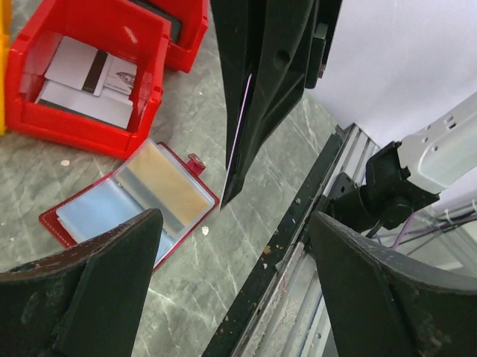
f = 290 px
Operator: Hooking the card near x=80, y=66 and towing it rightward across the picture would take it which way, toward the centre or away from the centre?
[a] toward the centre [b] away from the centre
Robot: [a] toward the centre
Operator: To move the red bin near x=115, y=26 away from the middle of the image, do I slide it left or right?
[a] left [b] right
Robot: [a] left
